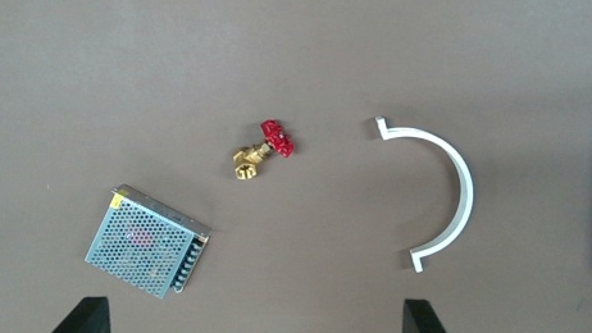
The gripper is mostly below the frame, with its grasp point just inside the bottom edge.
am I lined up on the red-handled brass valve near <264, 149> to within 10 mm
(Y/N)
N
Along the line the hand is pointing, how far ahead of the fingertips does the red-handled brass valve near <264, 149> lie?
That'd be 43.3 cm.
